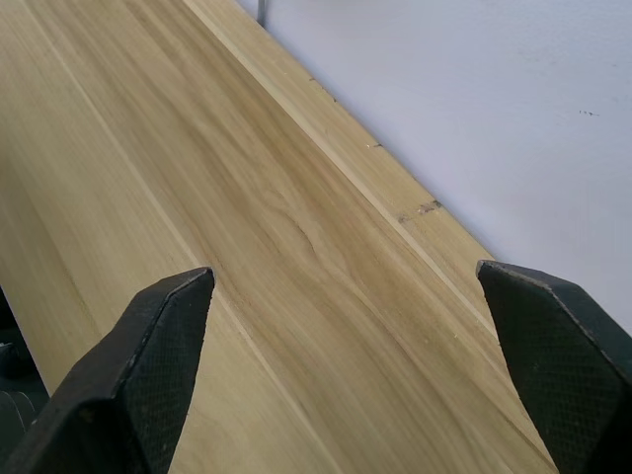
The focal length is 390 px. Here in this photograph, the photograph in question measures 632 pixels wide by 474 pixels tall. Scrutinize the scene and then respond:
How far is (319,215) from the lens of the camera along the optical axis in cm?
29.2

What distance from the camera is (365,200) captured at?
1.007ft

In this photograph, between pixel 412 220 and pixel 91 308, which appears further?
pixel 412 220

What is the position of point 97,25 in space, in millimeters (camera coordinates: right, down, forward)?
(-203, -196, 355)

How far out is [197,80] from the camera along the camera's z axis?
1.126 ft

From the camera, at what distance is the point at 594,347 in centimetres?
6.2

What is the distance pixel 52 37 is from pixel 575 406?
434 mm

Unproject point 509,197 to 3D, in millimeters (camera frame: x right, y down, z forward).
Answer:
(148, -30, 293)

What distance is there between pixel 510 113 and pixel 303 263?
0.575 feet

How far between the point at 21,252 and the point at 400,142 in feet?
0.989

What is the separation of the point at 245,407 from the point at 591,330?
7.63 inches

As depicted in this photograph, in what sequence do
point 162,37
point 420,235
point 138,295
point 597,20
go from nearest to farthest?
1. point 138,295
2. point 597,20
3. point 420,235
4. point 162,37

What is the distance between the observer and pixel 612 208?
0.237 metres

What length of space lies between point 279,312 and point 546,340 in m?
0.190

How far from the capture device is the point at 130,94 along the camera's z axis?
31.9cm

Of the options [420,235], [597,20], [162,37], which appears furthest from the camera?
[162,37]

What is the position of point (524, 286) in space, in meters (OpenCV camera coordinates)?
(0.045, 0.011, 0.082)

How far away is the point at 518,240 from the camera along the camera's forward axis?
0.302m

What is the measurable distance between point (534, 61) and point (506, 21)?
0.031 meters

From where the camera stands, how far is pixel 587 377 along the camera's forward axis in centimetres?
6.4

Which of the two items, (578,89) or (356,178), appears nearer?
(578,89)

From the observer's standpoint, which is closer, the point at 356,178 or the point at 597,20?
the point at 597,20

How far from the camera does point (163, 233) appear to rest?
0.860 feet
